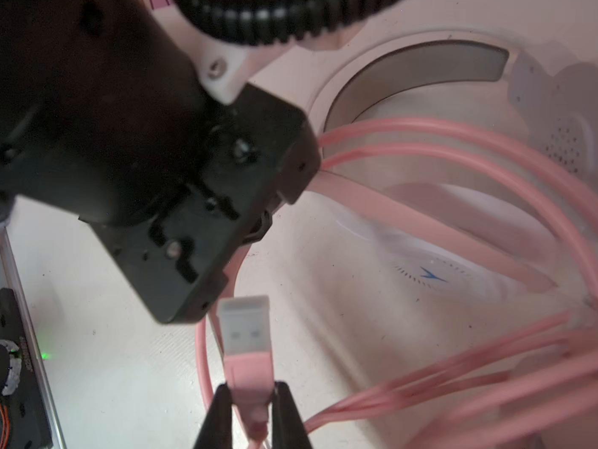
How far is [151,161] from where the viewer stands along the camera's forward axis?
70 millimetres

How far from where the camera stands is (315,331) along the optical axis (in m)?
0.244

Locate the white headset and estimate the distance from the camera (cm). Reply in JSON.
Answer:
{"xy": [576, 114], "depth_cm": 17.9}

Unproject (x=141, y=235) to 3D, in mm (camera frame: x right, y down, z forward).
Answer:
(-47, 3, 80)

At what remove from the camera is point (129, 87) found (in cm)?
5.8

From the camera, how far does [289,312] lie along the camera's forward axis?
0.252m

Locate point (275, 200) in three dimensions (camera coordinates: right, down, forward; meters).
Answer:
(-0.007, -0.006, 0.081)

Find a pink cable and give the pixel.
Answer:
(478, 162)

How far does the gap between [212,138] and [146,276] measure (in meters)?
0.042

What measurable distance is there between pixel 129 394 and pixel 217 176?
281 mm

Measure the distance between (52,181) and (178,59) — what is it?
0.136ft

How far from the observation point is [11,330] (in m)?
0.290

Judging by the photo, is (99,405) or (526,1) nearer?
(99,405)

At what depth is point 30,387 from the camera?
0.264 m

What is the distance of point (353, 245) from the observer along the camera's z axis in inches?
10.31

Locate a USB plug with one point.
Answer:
[244,326]

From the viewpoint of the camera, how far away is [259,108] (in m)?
0.078

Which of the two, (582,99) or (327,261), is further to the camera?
(327,261)

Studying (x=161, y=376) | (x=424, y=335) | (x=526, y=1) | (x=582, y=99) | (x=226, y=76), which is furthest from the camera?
(x=526, y=1)

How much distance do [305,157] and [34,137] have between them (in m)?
0.062
